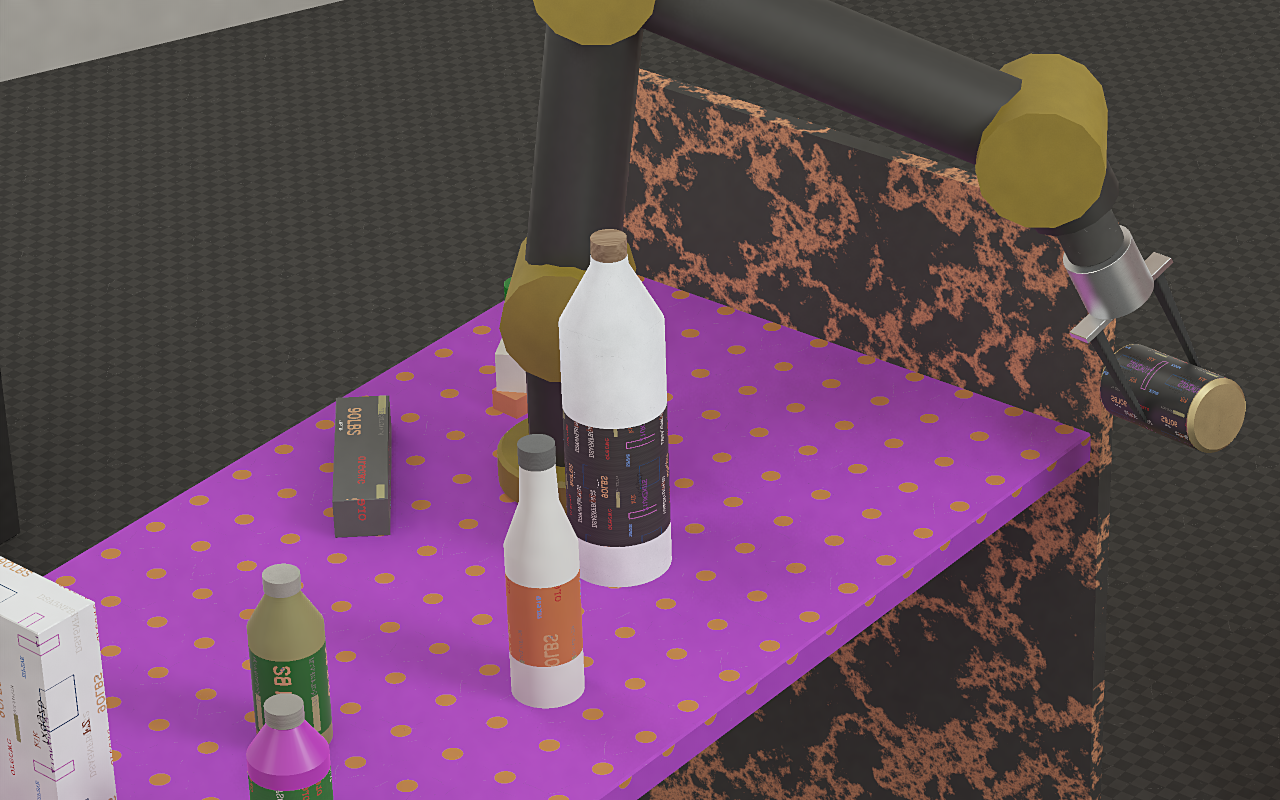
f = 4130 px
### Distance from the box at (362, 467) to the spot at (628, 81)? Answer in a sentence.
The vector from the spot at (628, 81) to the box at (362, 467) has a length of 1.4 ft.

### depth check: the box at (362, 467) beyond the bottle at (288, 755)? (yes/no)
yes

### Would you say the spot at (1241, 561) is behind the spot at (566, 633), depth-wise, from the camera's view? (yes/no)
yes

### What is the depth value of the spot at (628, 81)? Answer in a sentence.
From the lens, the spot at (628, 81) is about 11.3 ft away.

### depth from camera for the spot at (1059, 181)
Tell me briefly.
The spot at (1059, 181) is at a depth of 11.0 ft.

